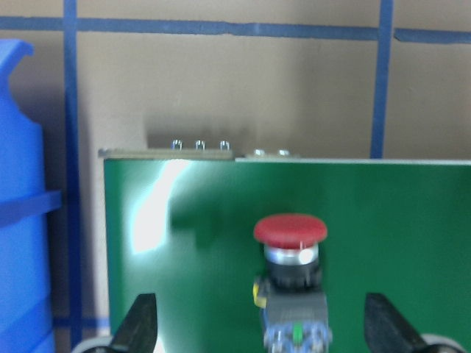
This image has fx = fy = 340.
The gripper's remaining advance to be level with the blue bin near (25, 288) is 0.08 metres.
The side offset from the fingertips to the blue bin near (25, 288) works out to 0.16 metres to the left.
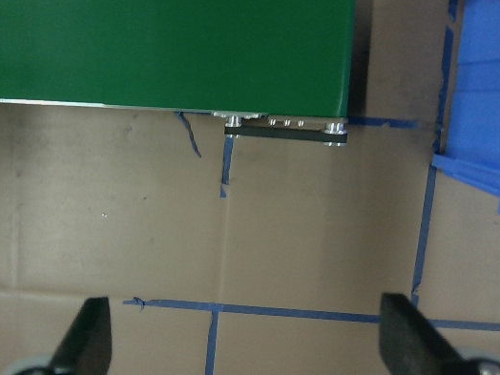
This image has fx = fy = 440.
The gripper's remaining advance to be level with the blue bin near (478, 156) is 0.28 metres.
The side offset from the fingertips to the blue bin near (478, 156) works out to 0.25 metres to the right.
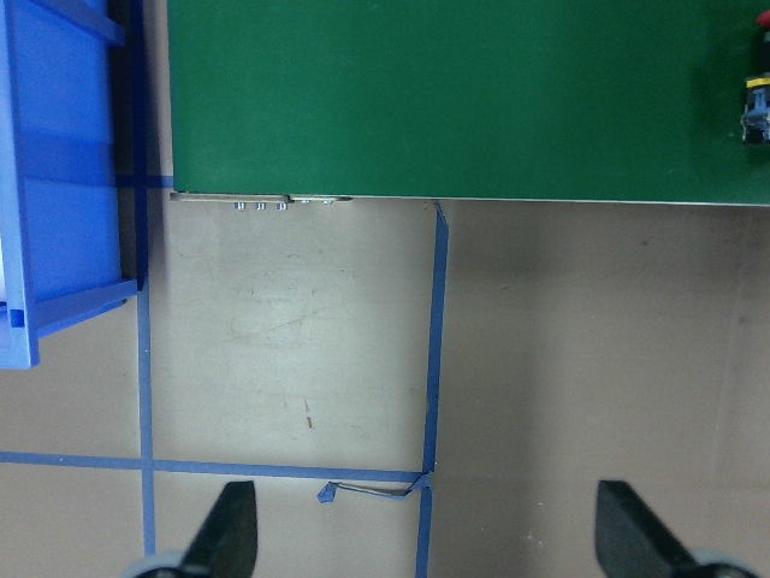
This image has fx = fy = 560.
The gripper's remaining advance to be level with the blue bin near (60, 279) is 0.21 metres.
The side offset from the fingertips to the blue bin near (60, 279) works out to 0.23 metres to the left.
